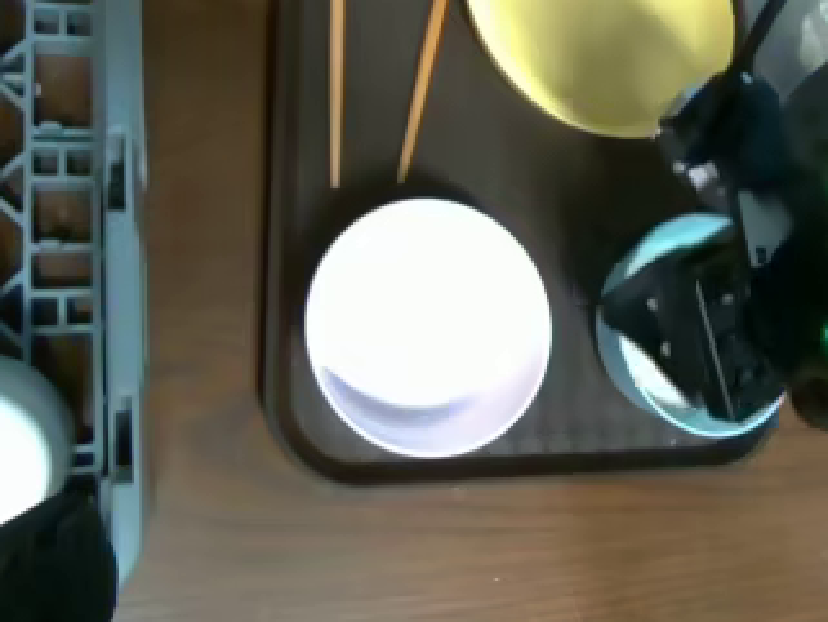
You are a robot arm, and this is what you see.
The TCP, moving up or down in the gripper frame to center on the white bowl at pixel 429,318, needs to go 15.7 cm down.
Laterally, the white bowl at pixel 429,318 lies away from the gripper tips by 3.4 cm left.
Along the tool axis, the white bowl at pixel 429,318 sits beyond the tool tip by 29.7 cm.
